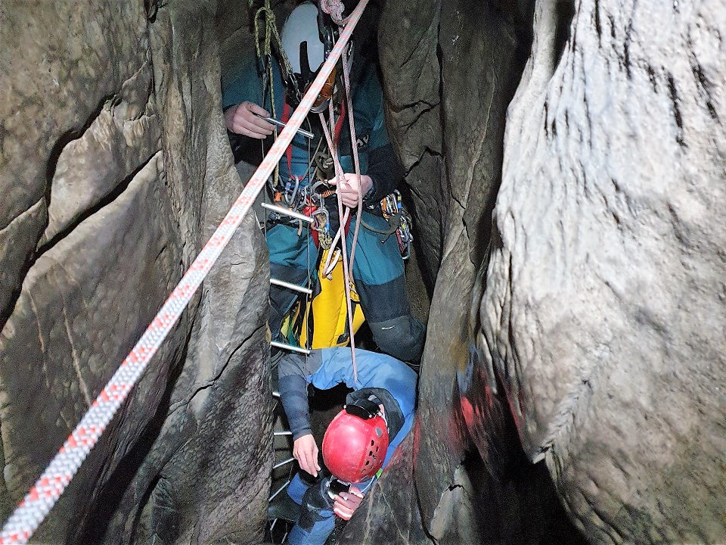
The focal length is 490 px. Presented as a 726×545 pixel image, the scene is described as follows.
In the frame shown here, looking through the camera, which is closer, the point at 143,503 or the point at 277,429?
the point at 143,503

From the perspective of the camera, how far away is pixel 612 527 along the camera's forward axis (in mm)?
852

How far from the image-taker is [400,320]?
10.2 feet

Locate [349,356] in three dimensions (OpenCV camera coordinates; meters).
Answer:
(-0.08, 0.50, 2.91)

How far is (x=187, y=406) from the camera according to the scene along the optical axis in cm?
208

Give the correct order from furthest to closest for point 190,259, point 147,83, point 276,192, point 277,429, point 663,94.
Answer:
point 277,429, point 276,192, point 190,259, point 147,83, point 663,94

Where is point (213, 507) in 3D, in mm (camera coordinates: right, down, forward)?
(-743, 1168, 2455)

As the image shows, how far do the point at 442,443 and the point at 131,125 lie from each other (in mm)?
1533

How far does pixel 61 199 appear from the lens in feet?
3.51

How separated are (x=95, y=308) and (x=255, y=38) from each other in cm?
163

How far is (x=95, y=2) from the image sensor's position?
1.19 metres

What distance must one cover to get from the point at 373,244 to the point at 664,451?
232 centimetres

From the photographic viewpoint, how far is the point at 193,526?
7.75 ft

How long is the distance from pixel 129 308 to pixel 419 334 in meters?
2.07

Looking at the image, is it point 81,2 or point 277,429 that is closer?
point 81,2

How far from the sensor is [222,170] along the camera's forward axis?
2133mm

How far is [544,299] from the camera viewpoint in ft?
3.04

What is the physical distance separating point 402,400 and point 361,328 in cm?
107

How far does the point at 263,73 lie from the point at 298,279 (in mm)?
1142

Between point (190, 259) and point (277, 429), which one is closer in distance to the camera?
point (190, 259)

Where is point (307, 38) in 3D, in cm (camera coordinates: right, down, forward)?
(-27, -114, 239)

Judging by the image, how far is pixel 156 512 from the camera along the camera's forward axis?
7.34ft

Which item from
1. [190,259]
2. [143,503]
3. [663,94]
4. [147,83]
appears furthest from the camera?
[143,503]
